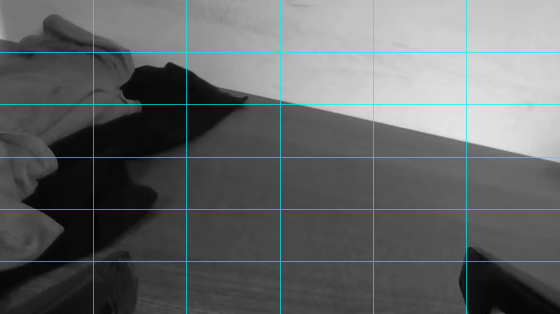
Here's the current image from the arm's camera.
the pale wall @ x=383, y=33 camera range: 540 mm
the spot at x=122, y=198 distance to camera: 318 mm
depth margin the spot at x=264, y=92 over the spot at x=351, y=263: 296 mm
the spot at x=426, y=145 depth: 575 mm
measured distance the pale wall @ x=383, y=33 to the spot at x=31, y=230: 521 mm
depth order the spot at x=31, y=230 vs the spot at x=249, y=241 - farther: The spot at x=249, y=241
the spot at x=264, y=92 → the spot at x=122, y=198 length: 358 mm
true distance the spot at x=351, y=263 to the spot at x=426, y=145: 340 mm
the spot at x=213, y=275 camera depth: 286 mm
